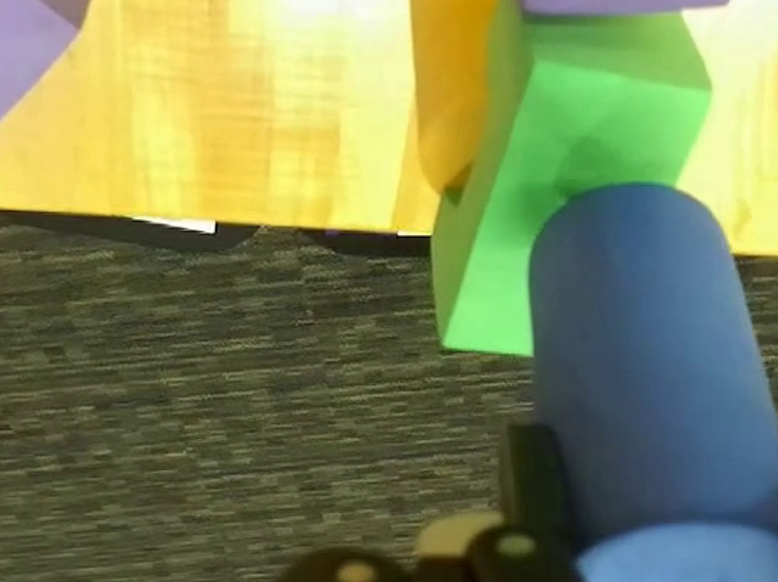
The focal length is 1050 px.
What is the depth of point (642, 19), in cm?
20.3
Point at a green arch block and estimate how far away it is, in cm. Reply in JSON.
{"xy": [600, 85], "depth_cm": 19.2}
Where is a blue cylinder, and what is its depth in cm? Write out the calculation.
Pixel: (652, 386)
Endpoints: (561, 456), (771, 398)
Size in pixels = √((771 − 561)² + (456 − 398)²) = 218 px
True size ≈ 3.4 cm
Depth = focal length × true size / size in pixels = 1050 × 3.4 / 218 = 16.4 cm
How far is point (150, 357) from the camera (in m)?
2.122
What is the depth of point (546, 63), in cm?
18.8
